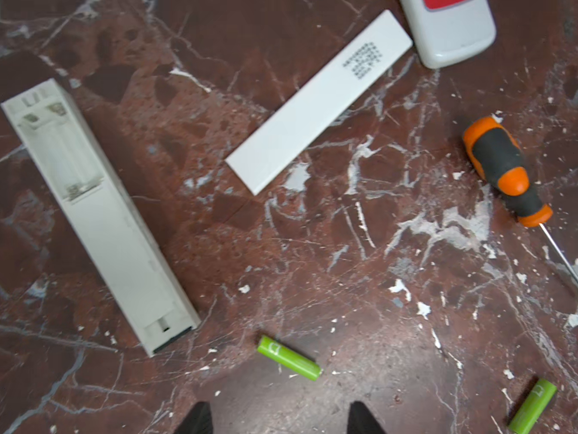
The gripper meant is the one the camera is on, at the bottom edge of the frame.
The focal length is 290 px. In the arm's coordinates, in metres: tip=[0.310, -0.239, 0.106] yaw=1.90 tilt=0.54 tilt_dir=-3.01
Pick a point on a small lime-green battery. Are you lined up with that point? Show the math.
Small lime-green battery: at (269, 347)
Going straight down, the gripper lands at: (260, 350)
Error right in the image ≈ 0.006 m
Error up in the image ≈ 0.001 m
Image right, in the arm's axes = (cos(yaw), sin(yaw)) = (cos(1.90), sin(1.90)) = (-0.323, 0.946)
Image up, in the arm's axes = (-sin(yaw), cos(yaw)) = (-0.946, -0.323)
Move = error right × image right + error up × image up = 0.006 × (-0.323, 0.946) + 0.001 × (-0.946, -0.323) = (-0.003, 0.005) m
Goal = tip + move = (0.310, -0.239) + (-0.003, 0.005) = (0.307, -0.234) m
Distance to move = √((-0.003)² + 0.005²) = 0.006 m
Lined up (within 0.02 m)? 0.006 < 0.02, so yes
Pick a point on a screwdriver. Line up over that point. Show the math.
Screwdriver: at (495, 154)
Going straight down, the gripper lands at: (260, 350)
Error right in the image ≈ 0.156 m
Error up in the image ≈ 0.119 m
Image right, in the arm's axes = (cos(yaw), sin(yaw)) = (cos(1.90), sin(1.90)) = (-0.323, 0.946)
Image up, in the arm's axes = (-sin(yaw), cos(yaw)) = (-0.946, -0.323)
Move = error right × image right + error up × image up = 0.156 × (-0.323, 0.946) + 0.119 × (-0.946, -0.323) = (-0.163, 0.109) m
Goal = tip + move = (0.310, -0.239) + (-0.163, 0.109) = (0.147, -0.130) m
Distance to move = √((-0.163)² + 0.109²) = 0.196 m
Lined up already (within 0.02 m)? 0.196 ≥ 0.02, so no
